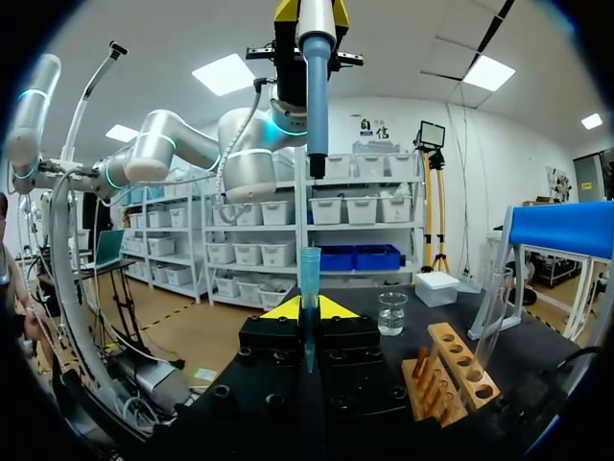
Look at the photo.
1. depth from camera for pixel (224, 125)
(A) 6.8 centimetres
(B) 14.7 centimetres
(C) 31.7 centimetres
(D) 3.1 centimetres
C
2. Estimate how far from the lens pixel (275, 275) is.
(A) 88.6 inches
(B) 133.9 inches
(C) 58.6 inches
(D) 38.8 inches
A
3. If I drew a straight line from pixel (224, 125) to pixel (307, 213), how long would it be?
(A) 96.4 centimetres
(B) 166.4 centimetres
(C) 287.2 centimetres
B
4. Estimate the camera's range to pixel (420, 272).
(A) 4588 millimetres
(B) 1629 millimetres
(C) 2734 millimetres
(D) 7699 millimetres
B
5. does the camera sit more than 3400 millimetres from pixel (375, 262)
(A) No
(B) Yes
A
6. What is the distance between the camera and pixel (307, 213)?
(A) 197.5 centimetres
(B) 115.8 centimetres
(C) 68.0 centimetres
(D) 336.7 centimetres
A
